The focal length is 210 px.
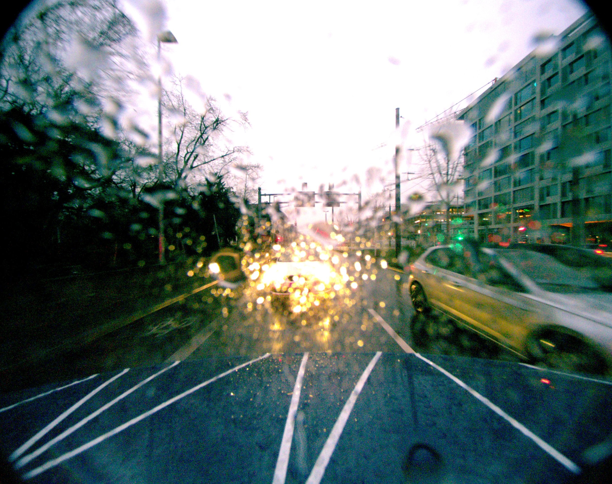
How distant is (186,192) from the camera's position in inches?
665

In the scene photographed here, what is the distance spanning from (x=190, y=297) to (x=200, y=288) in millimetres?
1060

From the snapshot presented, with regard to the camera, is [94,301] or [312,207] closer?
[94,301]

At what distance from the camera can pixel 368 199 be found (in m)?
19.0

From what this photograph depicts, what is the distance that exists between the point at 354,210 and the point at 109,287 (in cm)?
2685

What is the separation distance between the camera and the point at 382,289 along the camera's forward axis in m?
7.26

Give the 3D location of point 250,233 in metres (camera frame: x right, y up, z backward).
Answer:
(-7.60, 1.41, -28.96)

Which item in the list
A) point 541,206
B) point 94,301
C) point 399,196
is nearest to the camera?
point 94,301

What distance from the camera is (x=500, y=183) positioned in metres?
44.5

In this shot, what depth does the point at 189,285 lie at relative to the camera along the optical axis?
26.8 ft

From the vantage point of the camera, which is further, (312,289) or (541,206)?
(541,206)

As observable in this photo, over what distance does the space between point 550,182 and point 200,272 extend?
164 feet

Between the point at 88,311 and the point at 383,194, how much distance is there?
19.0 m

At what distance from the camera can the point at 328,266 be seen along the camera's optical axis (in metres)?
5.89

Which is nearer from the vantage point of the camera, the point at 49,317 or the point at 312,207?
the point at 49,317

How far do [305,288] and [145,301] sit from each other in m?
4.45

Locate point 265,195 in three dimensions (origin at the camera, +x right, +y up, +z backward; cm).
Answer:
(-460, 534, -2362)

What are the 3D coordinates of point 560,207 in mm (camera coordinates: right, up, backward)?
(37777, 5566, -32083)

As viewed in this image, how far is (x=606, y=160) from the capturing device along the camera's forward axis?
27.3m

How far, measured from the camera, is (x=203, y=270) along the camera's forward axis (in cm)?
949

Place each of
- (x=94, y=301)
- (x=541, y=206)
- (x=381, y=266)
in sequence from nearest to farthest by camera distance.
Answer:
(x=94, y=301) < (x=381, y=266) < (x=541, y=206)

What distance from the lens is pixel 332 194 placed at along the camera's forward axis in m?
24.1

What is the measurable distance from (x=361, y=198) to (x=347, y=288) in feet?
58.6
